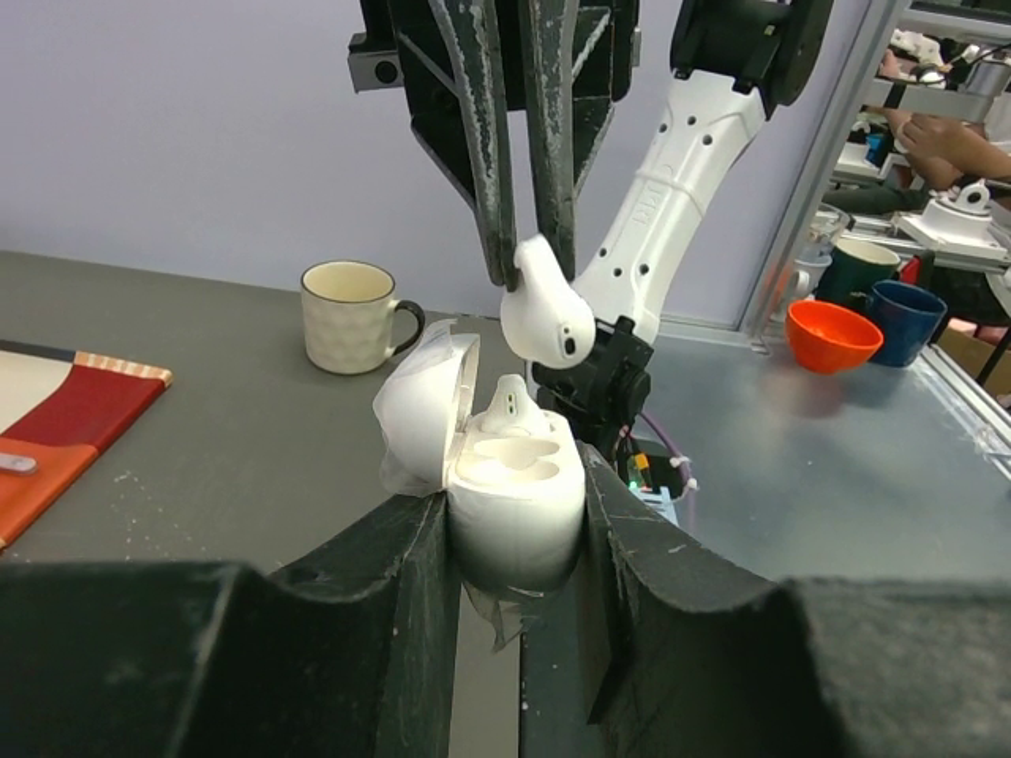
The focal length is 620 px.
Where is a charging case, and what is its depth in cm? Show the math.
Pixel: (507, 465)
Edge pixels: (390, 378), (575, 556)
Size in pixels = √((575 - 390)² + (556 - 378)²) = 257 px
Physical size ≈ 4.4 cm
Distance = focal length · physical size / size in pixels = 620 · 4.4 / 257 = 10.6 cm
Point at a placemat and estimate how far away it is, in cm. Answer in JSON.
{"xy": [68, 401], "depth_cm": 51.7}
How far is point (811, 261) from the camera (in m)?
0.788
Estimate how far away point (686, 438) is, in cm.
61.7
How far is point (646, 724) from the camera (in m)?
0.065
